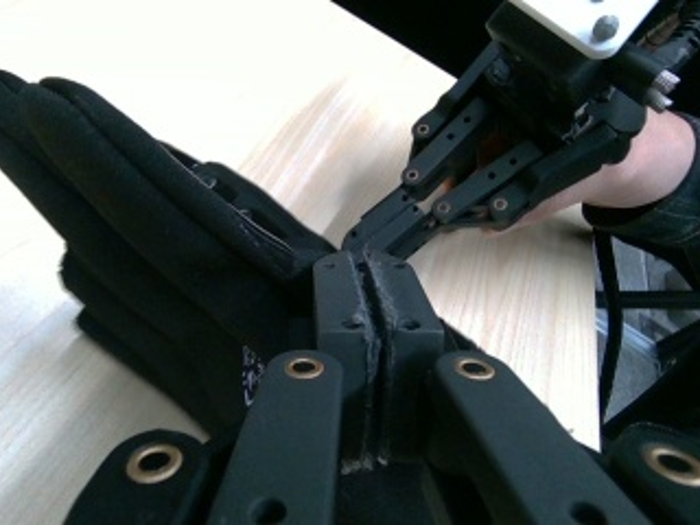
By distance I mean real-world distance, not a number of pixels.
The vector from the spot at (101, 138) to the spot at (519, 372) has a length of 0.209 m.
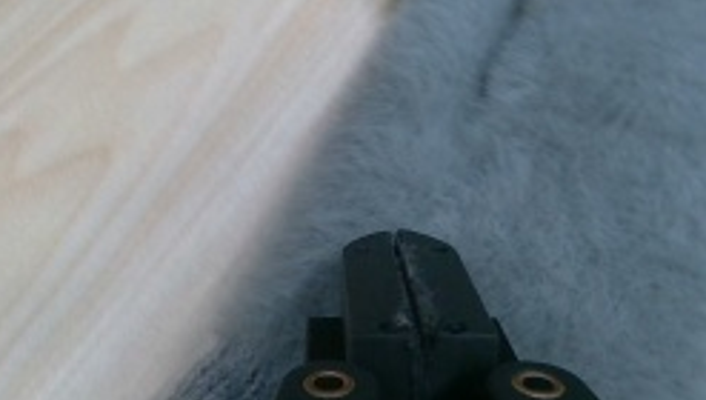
The vector from the spot at (613, 281) to the spot at (170, 144) has a length of 0.103 m.
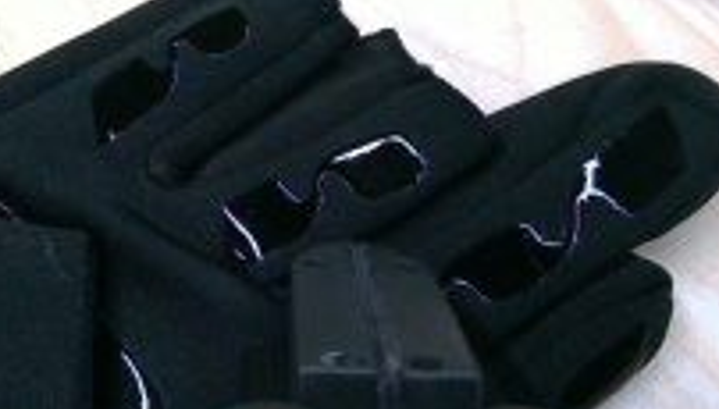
The vector from the spot at (315, 133) to the spot at (411, 26) has a length of 0.049 m.
